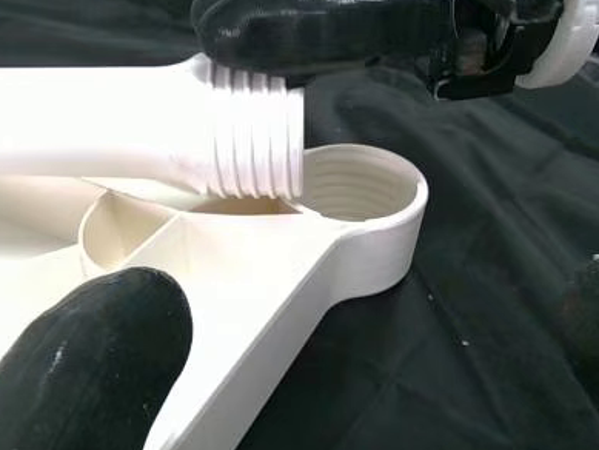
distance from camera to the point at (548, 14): 16.6 cm
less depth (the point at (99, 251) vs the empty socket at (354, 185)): the point at (99, 251)
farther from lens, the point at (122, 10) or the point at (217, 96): the point at (122, 10)
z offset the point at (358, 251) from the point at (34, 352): 13.1 cm
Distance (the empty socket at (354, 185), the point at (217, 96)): 7.2 cm
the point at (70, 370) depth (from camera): 6.7 cm
